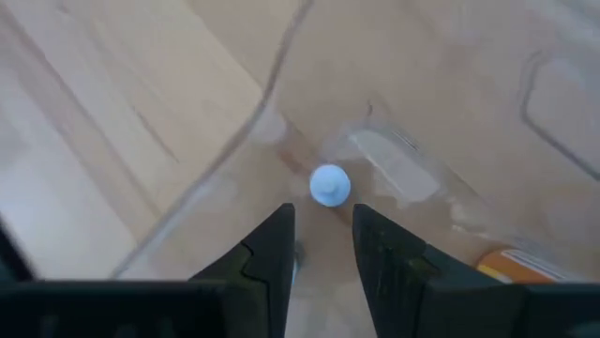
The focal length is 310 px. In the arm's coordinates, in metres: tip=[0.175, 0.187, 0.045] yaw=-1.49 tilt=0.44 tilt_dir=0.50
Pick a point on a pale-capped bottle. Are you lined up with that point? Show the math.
Pale-capped bottle: pixel (329, 184)
Spot straight below the gripper: (338, 207)
Gap right in the image ≈ -0.004 m
Gap up in the image ≈ 0.011 m
Image right, in the arm's axes = (cos(yaw), sin(yaw)) = (cos(-1.49), sin(-1.49)) = (0.081, -0.997)
Image up, in the arm's axes = (-sin(yaw), cos(yaw)) = (0.997, 0.081)
Move = gap right * image right + gap up * image up = -0.004 * (0.081, -0.997) + 0.011 * (0.997, 0.081) = (0.011, 0.005) m
New position = tip + move = (0.175, 0.187) + (0.011, 0.005) = (0.186, 0.192) m
Distance to move = sqrt(0.011^2 + 0.005^2) = 0.012 m
Lined up (within 0.02 m)? 0.012 < 0.02, so yes
